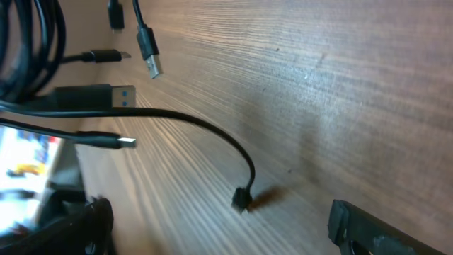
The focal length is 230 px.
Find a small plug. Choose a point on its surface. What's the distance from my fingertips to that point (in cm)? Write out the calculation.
Where the fingertips would meet: pixel (223, 211), depth ≈ 9.5 cm
Small plug: pixel (243, 198), depth ≈ 19.7 cm
Ahead = object depth - fingertip depth = 19.7 - 9.5 = 10.2 cm
Right of the fingertips ≈ 1.6 cm
Down from the fingertips ≈ 2.6 cm
Distance = √(ahead² + right² + down²) = √(10.2² + 1.6² + 2.6²) = 10.6 cm
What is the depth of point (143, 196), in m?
0.342
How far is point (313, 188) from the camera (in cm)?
16.4
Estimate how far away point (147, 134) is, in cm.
37.7
